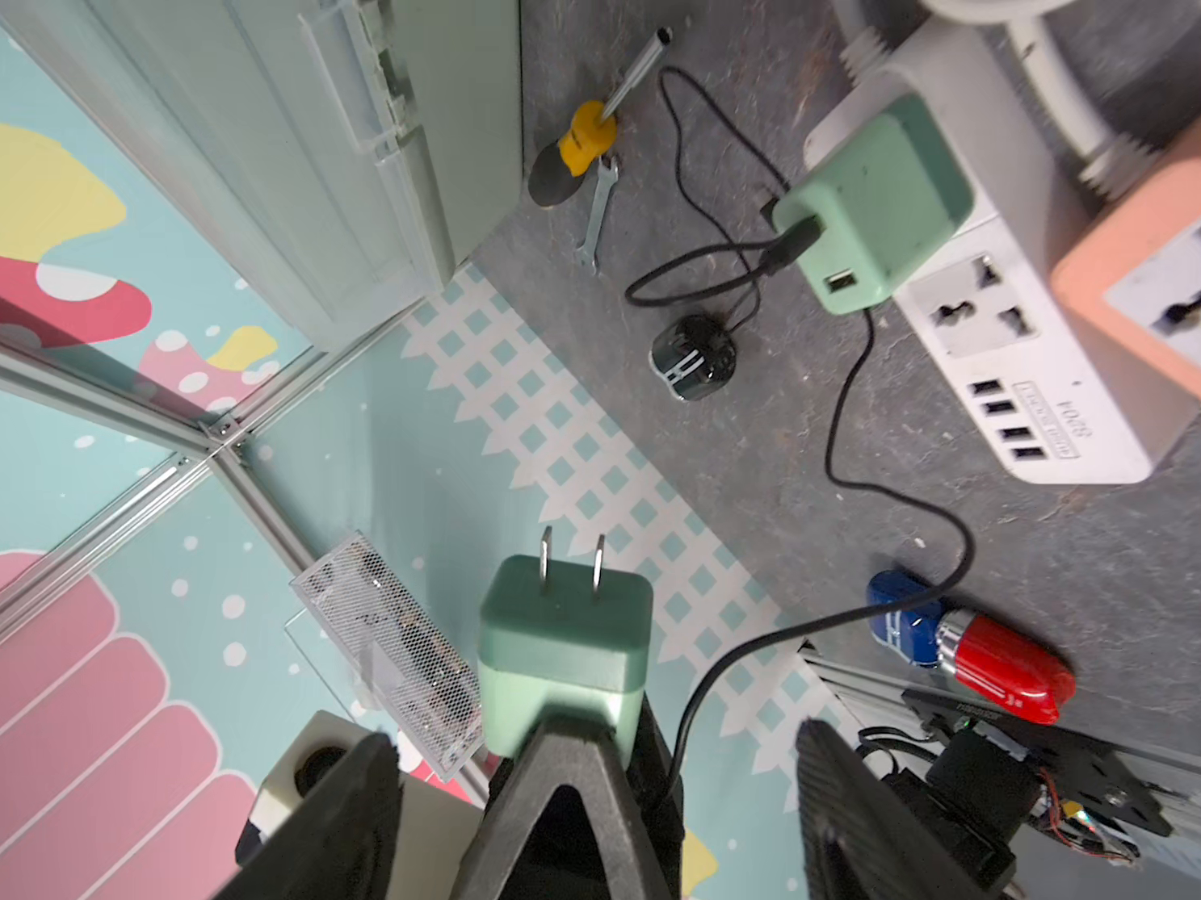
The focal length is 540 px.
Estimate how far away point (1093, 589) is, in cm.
27.3
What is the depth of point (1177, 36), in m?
0.137
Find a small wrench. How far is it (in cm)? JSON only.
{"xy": [585, 250], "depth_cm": 45.6}
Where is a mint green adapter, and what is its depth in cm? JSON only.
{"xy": [887, 193], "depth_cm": 15.6}
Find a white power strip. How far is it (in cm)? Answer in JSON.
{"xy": [1081, 415], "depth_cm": 18.7}
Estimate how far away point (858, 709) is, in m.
0.711
